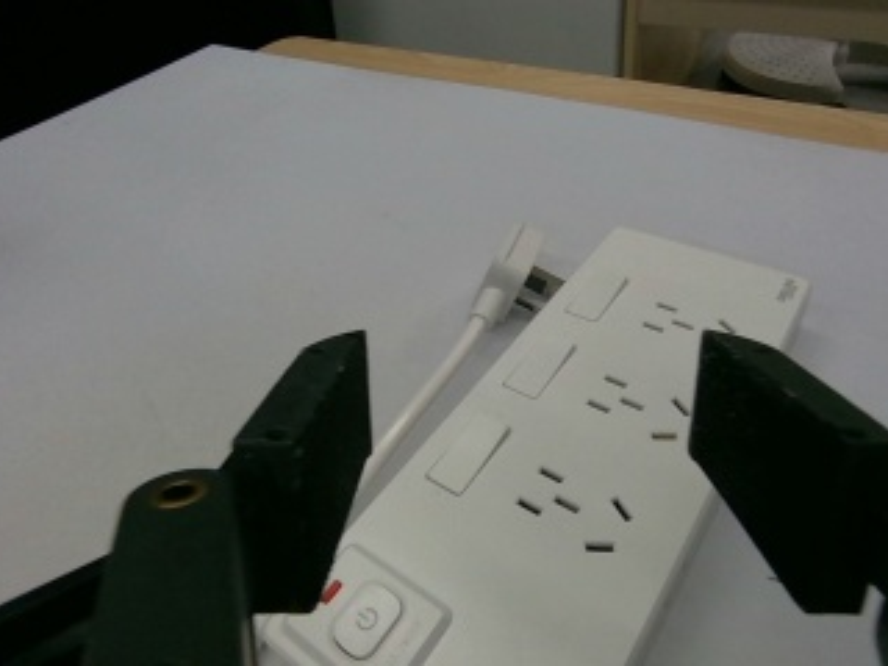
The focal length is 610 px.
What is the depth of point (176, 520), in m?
0.06
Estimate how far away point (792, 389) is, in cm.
7.9
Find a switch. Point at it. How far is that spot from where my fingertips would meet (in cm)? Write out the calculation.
Where the fingertips would meet: pixel (526, 367), depth ≈ 11.2 cm
Switch: pixel (370, 614), depth ≈ 15.7 cm
Forward = object depth - fingertip depth = 15.7 - 11.2 = 4.5 cm
Right of the fingertips ≈ -3.7 cm
Down from the fingertips ≈ 6.7 cm
Distance = sqrt(forward^2 + right^2 + down^2) = sqrt(4.5^2 + (-3.7)^2 + 6.7^2) = 8.9 cm
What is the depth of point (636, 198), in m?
0.33
